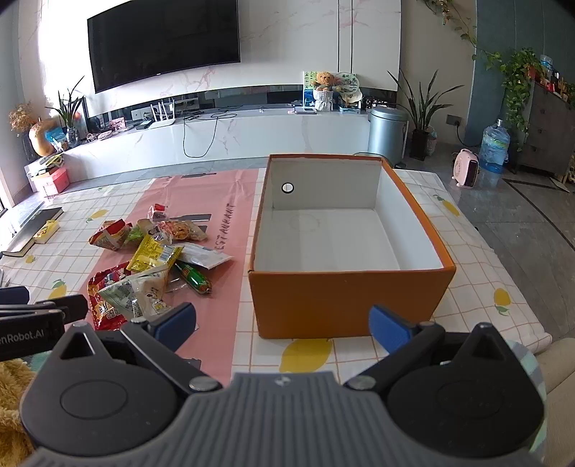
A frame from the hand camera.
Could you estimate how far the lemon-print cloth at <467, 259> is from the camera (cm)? About 40.8cm.
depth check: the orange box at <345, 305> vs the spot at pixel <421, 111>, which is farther The spot at pixel <421, 111> is the more distant one.
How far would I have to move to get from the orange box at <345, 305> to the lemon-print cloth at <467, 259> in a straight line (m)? Approximately 0.304m.
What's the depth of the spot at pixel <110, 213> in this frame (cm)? Roughly 56.2cm.
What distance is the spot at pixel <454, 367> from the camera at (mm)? I'd estimate 55mm.
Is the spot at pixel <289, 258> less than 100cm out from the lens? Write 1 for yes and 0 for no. 1
